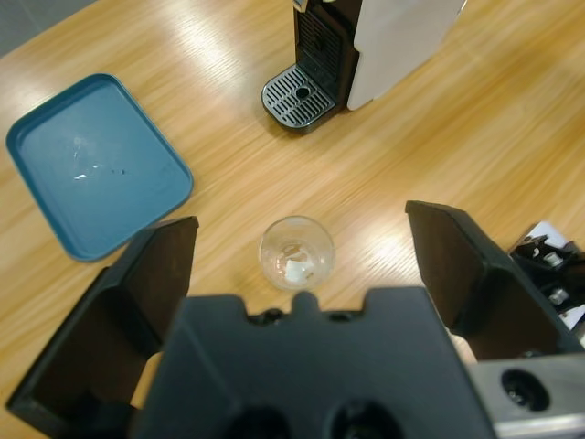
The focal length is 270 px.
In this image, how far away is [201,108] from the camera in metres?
0.378

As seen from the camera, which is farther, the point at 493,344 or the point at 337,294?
the point at 337,294

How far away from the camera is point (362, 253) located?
33.7cm

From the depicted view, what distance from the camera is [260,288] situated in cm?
32.3

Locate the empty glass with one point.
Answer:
(296, 253)

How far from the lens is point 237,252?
33.2 cm

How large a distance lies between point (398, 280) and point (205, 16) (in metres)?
0.483

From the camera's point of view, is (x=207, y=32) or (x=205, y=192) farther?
(x=207, y=32)

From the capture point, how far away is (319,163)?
0.364 m

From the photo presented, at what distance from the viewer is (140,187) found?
0.347 metres

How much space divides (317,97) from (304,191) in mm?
126

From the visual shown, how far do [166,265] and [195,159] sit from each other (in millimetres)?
299

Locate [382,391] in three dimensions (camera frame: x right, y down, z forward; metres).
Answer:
(0.013, 0.025, 0.043)

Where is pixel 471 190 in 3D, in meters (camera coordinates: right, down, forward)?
(0.230, -0.062, 0.361)

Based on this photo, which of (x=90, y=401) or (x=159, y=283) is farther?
(x=159, y=283)

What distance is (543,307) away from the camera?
0.063m

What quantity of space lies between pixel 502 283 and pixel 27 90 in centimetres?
58.6

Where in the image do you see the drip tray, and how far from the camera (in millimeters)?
[298,93], 358 millimeters

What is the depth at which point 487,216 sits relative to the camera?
13.91 inches
